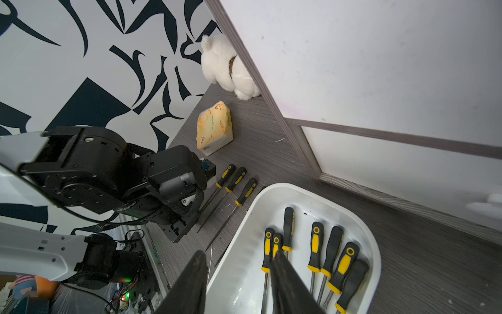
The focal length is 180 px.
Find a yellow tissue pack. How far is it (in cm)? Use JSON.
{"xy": [215, 134], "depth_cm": 45.9}
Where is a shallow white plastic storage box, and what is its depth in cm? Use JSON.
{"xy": [234, 295], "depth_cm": 28.2}
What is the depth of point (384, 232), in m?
0.225
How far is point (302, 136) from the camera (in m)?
0.203
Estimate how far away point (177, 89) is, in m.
0.682
